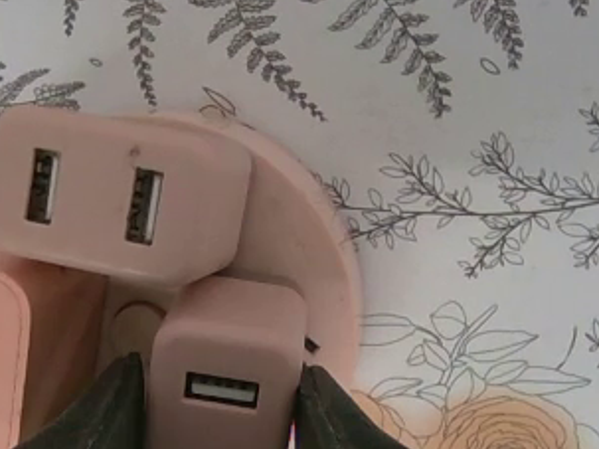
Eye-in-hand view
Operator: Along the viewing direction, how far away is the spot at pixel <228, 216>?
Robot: 13.4 cm.
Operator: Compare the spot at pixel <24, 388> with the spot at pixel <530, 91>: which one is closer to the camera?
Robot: The spot at pixel <24, 388>.
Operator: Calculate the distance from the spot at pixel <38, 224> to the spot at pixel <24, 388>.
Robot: 3.2 cm.
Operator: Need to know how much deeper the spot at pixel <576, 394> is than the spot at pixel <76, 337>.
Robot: 4.7 cm.
